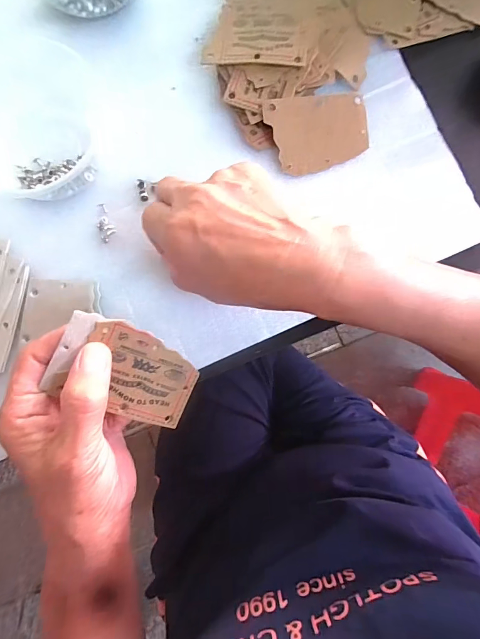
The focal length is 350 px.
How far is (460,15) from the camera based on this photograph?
285 mm

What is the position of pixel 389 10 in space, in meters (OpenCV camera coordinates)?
(0.119, -0.244, 0.282)

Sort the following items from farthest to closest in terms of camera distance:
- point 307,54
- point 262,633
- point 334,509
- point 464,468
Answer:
point 464,468 > point 334,509 > point 307,54 > point 262,633

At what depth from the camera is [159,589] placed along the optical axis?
38.6cm

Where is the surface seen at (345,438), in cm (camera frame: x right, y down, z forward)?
(12.8, 14.4, 43.3)

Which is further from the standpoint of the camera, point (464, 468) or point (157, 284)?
point (464, 468)

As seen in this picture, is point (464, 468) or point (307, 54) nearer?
point (307, 54)

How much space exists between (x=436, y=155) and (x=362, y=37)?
4.32 inches

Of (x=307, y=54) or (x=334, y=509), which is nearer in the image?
(x=307, y=54)

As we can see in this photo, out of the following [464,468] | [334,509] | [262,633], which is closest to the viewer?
[262,633]

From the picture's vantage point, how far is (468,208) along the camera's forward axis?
0.890ft

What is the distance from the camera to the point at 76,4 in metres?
0.286

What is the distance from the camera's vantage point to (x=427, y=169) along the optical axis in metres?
0.276

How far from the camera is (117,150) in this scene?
0.927 feet

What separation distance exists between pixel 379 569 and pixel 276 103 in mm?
336

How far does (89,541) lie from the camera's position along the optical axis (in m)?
0.200

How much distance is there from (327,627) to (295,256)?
8.50 inches

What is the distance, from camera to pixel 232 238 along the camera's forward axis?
0.630 ft

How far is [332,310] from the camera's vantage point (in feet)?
0.628

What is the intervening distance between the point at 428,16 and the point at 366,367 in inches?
31.17

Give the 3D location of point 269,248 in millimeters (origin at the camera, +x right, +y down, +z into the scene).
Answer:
(16, -38, 190)

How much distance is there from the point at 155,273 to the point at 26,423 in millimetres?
135

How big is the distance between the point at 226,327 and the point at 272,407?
22.3 centimetres
